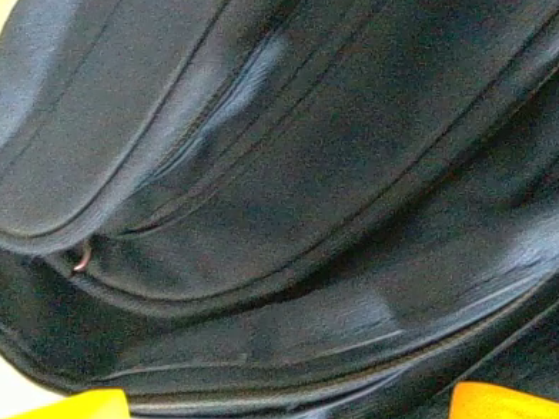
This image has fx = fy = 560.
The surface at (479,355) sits 144mm from the camera.
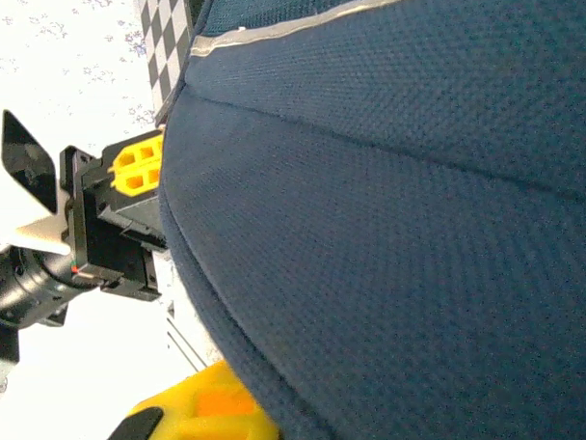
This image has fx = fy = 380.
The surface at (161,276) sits 725mm from the camera.
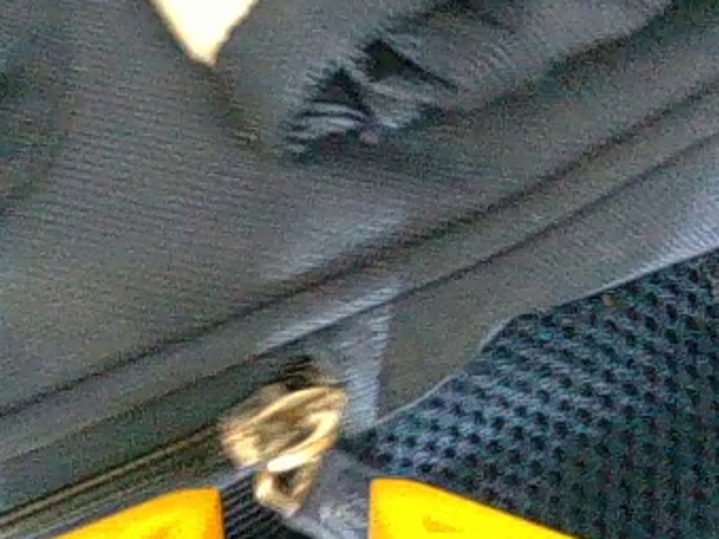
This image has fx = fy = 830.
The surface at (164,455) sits 105mm from the camera.
